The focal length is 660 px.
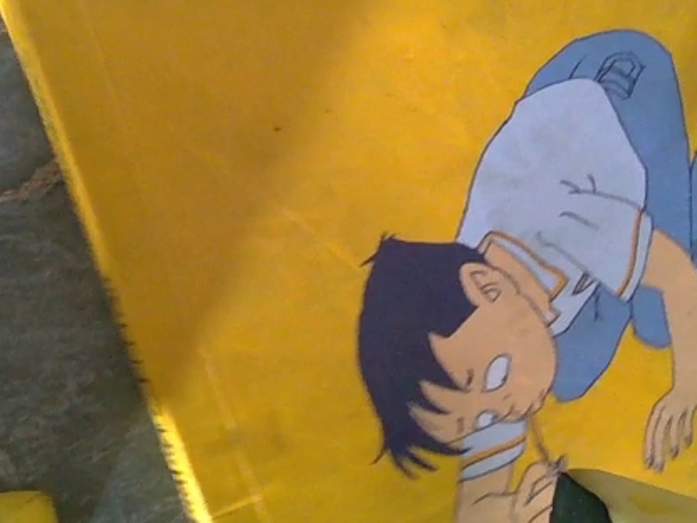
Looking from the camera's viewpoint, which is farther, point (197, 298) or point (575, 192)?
point (575, 192)

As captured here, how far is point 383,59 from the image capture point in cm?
9.4

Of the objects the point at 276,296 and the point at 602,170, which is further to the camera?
the point at 602,170

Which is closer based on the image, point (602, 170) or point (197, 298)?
point (197, 298)

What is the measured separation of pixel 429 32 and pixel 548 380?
59 millimetres

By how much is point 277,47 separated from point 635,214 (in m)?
0.069

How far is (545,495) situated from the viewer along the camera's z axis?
11.2cm

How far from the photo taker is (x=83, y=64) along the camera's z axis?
0.078 meters

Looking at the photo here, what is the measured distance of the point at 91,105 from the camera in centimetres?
7.8

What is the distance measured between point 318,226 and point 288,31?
0.026m

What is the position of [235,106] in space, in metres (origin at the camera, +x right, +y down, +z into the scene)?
(-0.015, -0.020, 0.085)

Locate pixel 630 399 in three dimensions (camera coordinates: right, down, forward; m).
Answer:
(0.049, 0.024, 0.119)

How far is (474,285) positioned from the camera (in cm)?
10.4

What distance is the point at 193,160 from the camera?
0.083m

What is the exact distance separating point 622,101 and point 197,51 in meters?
0.072

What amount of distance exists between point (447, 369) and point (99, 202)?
0.056 meters

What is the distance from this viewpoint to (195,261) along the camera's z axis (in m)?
0.084

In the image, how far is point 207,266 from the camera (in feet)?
0.278

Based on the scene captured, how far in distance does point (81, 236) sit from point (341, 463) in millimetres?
49

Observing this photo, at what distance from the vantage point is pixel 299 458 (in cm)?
9.2

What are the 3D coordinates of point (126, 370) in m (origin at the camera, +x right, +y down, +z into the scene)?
(-0.032, 0.016, 0.094)
